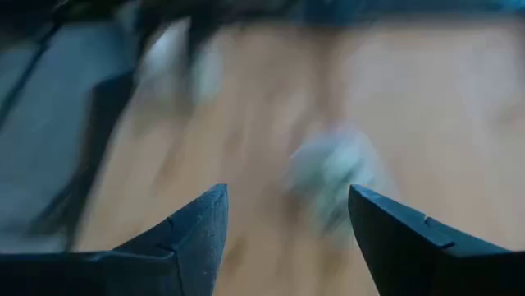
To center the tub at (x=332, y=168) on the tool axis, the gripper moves 0.093 metres to the right and 0.115 metres down.
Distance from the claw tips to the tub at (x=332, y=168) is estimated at 0.315 metres.
